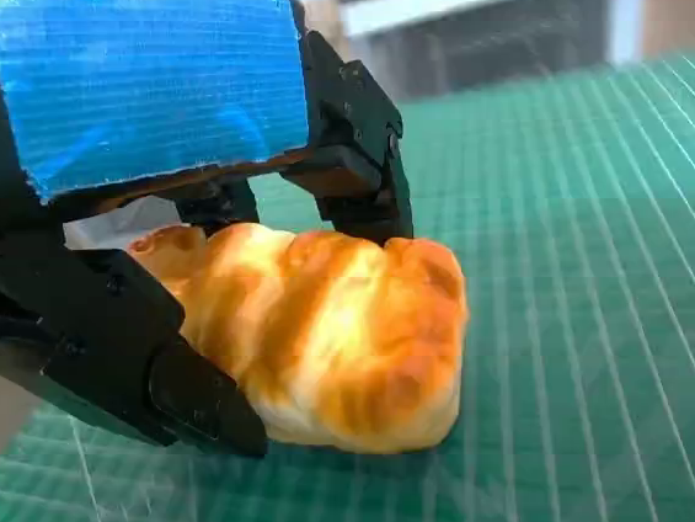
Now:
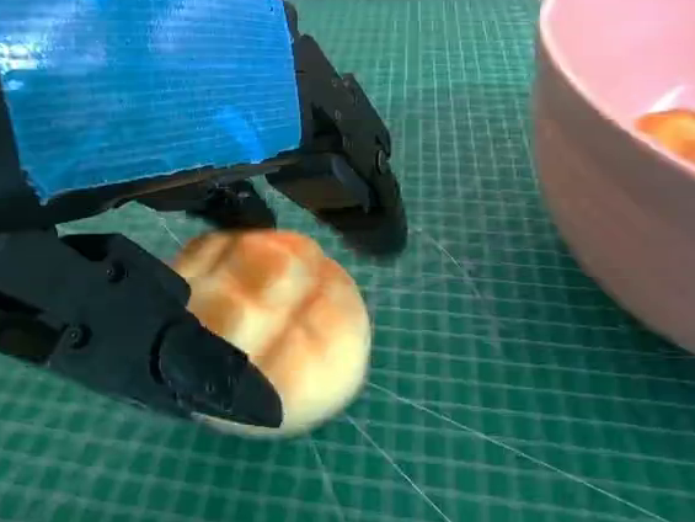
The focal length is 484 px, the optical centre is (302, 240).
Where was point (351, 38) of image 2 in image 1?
[412, 159]
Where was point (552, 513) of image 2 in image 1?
out of view
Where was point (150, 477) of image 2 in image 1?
out of view
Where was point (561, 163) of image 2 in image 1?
out of view
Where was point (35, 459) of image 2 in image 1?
out of view
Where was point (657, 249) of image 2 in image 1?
out of view
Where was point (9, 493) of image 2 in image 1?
out of view
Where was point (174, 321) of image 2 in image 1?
on the gripper
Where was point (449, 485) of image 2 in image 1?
out of view
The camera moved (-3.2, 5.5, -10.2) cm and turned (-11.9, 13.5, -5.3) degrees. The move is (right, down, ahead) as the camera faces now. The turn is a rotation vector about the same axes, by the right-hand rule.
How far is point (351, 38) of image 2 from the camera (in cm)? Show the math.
Match in image 1: (412, 159)
Lens distortion: small
Without the rotation = (412, 159) rotated by (11.9, -13.5, 5.3) degrees = (311, 60)
Shift in x = 311 - 351 = -40 px
Pixels from centre = 311 - 302 = 9 px
Depth = (focal length · move right - pixels from centre · move ahead) / shift = (484 · (-3.2) - 9 · (-10.2)) / (-40) = (-1548.8 - (-91.8)) / (-40) = -1457 / (-40) = 36.4 cm
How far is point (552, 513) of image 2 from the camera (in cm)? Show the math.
Match in image 1: out of view, so can't triangulate
Depth ≈ 14.2 cm
